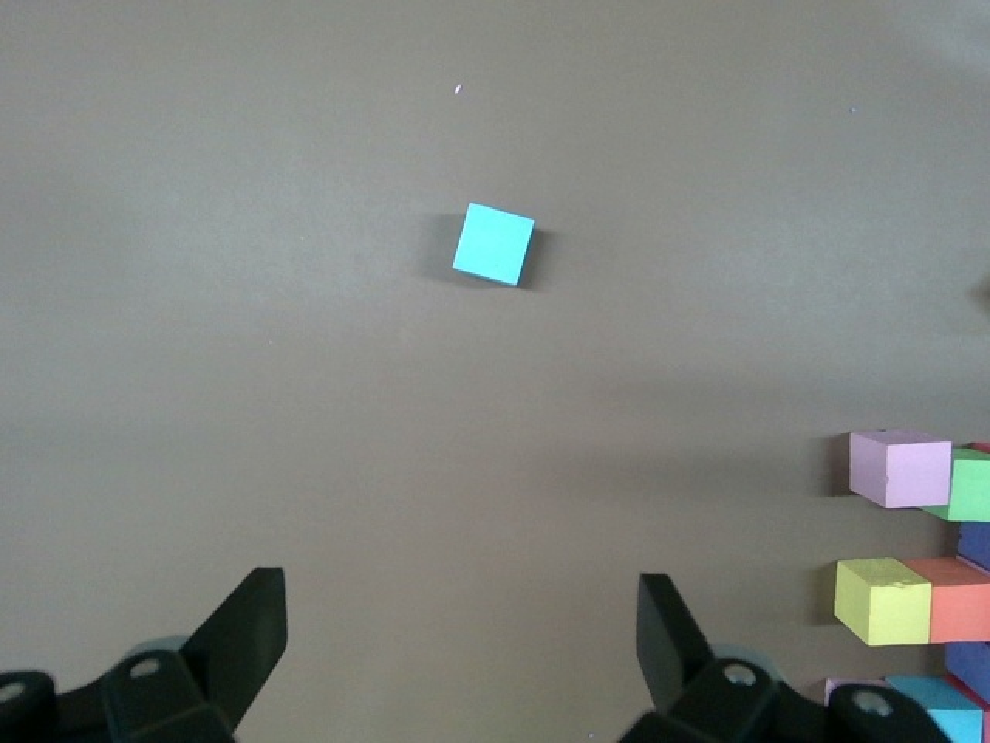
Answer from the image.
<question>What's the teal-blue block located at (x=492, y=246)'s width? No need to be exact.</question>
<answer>6 cm</answer>
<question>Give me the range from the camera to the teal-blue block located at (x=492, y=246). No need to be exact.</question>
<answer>53 cm</answer>
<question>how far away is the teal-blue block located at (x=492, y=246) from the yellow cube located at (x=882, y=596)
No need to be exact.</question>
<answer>50 cm</answer>
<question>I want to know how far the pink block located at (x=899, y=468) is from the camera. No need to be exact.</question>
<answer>55 cm</answer>
